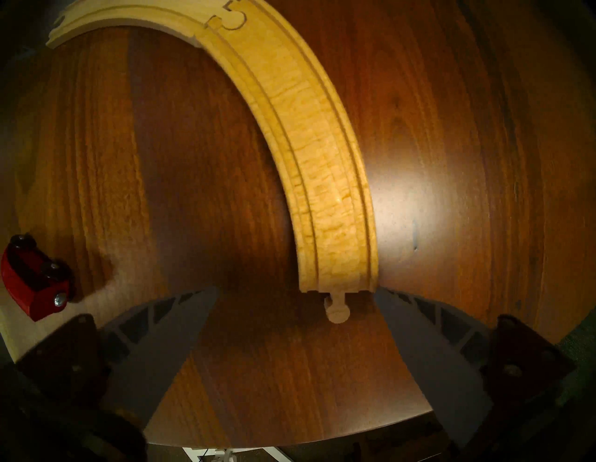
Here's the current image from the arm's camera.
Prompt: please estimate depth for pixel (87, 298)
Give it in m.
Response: I'd estimate 0.125 m.

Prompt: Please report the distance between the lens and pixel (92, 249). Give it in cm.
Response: I'd estimate 12.1 cm.

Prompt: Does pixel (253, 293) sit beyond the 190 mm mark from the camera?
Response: No

